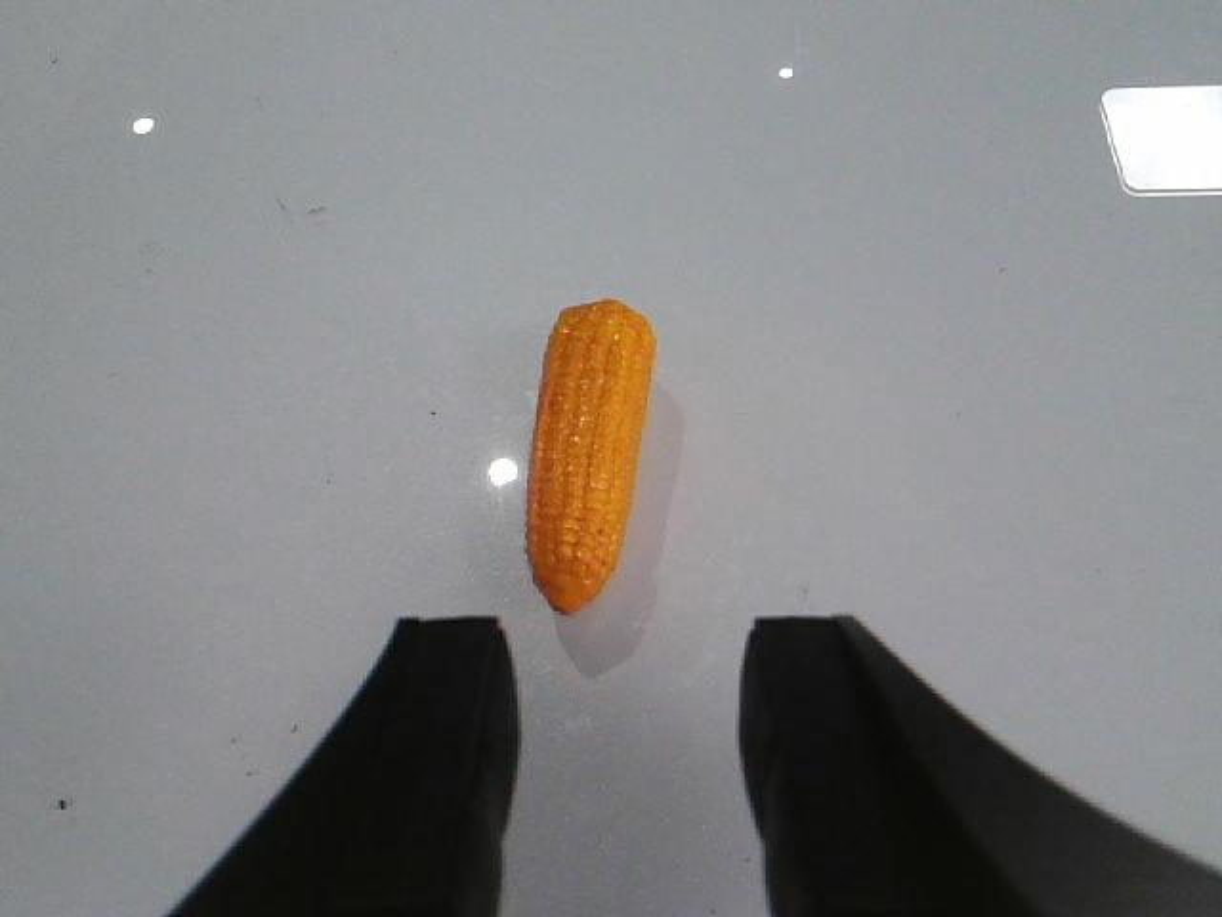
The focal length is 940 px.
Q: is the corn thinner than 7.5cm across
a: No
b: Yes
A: b
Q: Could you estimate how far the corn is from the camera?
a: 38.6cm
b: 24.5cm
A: a
